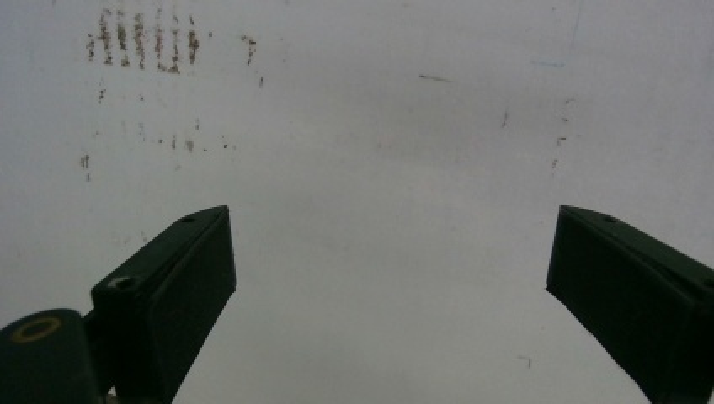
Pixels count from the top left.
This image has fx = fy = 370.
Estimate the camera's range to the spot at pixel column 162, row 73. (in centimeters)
It's about 20.5 centimeters away.
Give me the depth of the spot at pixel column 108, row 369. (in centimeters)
Close to 6.3 centimeters.
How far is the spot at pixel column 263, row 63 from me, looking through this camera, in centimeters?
Around 19.3 centimeters.
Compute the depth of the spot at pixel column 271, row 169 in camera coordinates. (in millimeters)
It's roughly 203 millimeters from the lens.
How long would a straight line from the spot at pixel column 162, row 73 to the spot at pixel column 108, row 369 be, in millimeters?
Approximately 187 millimeters.
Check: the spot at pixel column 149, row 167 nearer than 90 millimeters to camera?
No
